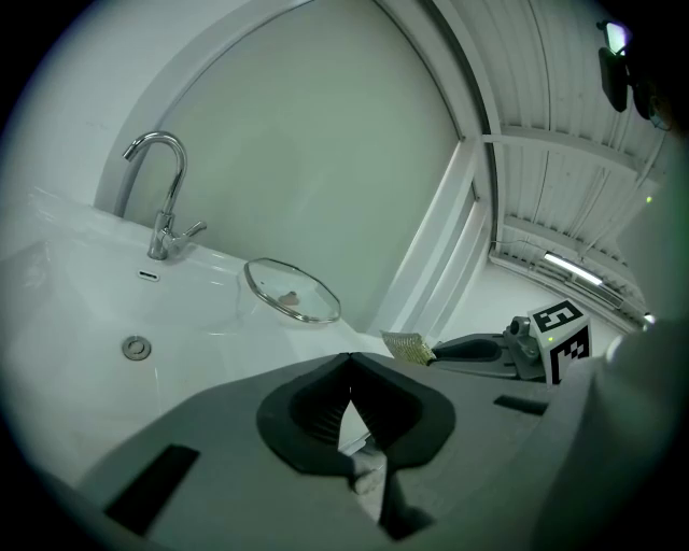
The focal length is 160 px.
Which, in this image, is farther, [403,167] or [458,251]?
[458,251]

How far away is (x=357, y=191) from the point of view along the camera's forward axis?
0.775 meters

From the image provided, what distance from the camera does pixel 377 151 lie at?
743 mm

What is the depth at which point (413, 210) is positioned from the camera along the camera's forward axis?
1.132 m

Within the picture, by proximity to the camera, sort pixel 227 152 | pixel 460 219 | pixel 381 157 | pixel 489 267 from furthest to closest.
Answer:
pixel 489 267
pixel 460 219
pixel 381 157
pixel 227 152

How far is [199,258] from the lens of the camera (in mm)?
360

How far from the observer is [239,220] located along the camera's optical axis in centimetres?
51.5

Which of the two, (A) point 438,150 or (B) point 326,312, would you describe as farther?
(A) point 438,150

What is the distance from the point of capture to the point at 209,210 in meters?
0.439

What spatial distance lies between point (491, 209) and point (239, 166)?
3.125 m

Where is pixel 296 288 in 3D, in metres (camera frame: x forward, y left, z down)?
(0.591, 0.184, 0.052)

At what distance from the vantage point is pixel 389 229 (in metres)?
1.038

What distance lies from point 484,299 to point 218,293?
14.083ft

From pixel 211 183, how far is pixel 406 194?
3.546ft

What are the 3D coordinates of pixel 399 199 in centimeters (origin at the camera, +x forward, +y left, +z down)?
(99.2, -35.7, -50.1)

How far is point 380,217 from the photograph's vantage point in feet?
3.113

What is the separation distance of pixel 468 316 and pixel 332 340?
3.893 meters
